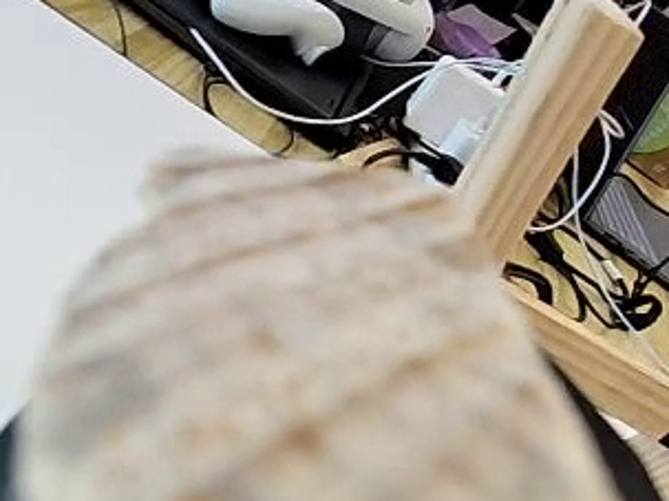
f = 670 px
In camera coordinates, the leg at (x=555, y=111) has a depth of 0.175 m.
Between the point at (x=544, y=190) and the point at (x=91, y=27), the nearer to the camera turns out to be the point at (x=544, y=190).
The Euclidean distance from the leg at (x=555, y=111) to the point at (x=447, y=148) measures 0.498 m.
